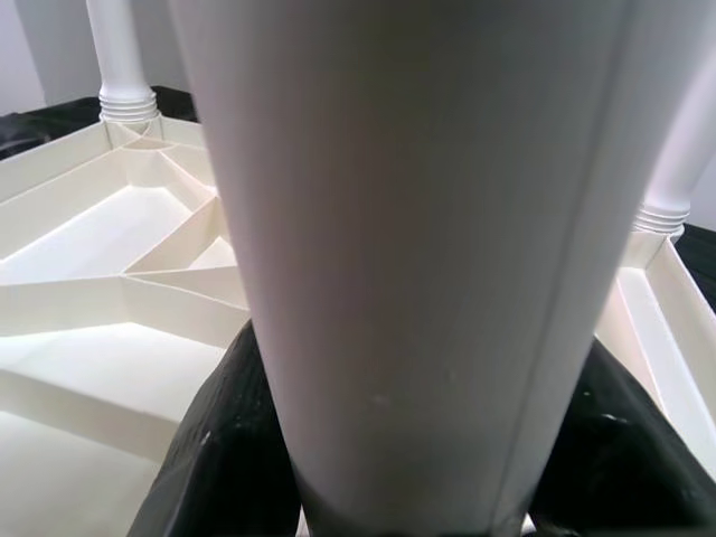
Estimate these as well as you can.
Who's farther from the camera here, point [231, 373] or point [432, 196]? point [231, 373]
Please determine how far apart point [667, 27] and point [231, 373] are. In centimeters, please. 6.3 cm
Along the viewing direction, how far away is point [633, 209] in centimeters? 5.1 cm
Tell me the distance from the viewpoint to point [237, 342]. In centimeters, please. 7.3 cm
